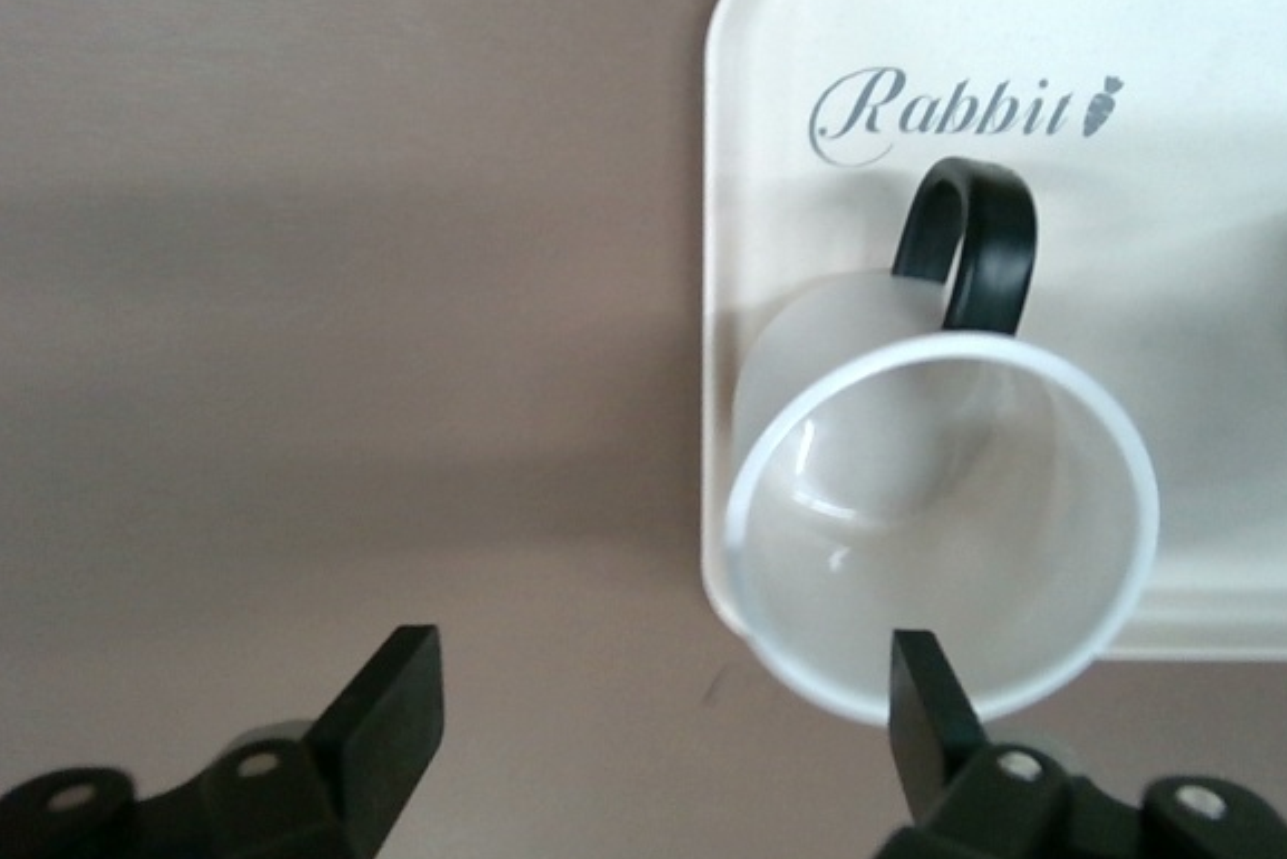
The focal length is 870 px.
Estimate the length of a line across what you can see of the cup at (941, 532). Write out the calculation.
Physical size: about 11.9 cm
Edges: (827, 282), (1020, 706)
Size in pixels = sqrt((1020 - 827)^2 + (706 - 282)^2) = 466 px
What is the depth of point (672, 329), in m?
0.265
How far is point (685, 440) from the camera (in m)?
0.277
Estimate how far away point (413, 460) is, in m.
0.279
